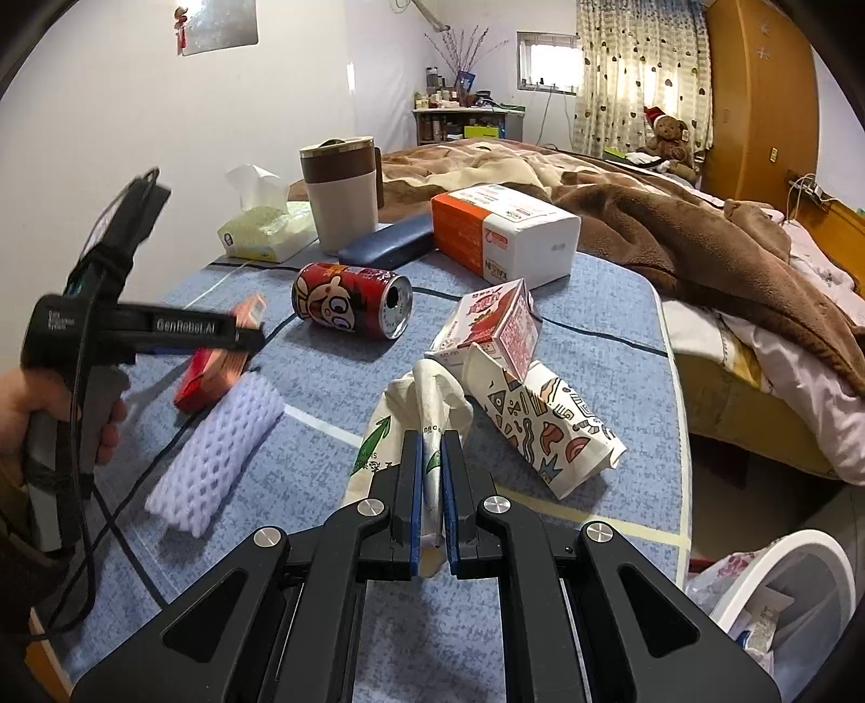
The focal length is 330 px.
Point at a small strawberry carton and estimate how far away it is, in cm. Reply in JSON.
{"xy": [498, 325], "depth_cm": 17.4}
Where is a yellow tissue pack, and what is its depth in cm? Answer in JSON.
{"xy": [265, 233], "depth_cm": 34.4}
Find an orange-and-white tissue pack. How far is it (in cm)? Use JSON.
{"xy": [503, 233], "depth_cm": 25.0}
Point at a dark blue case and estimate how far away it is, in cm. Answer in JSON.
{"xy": [387, 246], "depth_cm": 32.6}
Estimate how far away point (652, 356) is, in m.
0.22
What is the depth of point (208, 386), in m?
0.19
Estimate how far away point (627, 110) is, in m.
1.48
